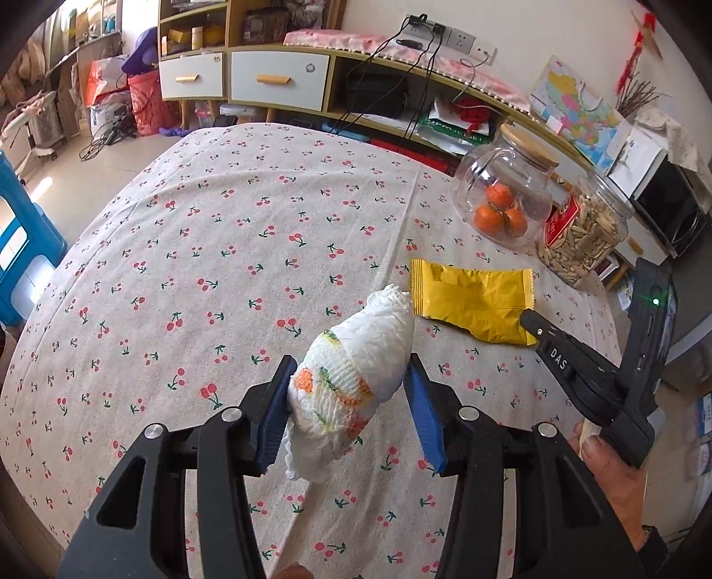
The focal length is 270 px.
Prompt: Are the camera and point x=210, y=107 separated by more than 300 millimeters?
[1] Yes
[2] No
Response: 1

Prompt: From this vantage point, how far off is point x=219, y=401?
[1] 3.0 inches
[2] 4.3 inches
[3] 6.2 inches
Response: 3

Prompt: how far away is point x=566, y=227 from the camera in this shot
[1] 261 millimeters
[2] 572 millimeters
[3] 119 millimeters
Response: 1

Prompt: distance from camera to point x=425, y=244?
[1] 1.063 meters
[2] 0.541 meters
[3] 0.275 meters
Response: 3

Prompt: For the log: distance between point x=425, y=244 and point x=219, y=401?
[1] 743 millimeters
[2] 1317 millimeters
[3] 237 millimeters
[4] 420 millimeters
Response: 3

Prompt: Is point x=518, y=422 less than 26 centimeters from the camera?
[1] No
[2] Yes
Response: 2

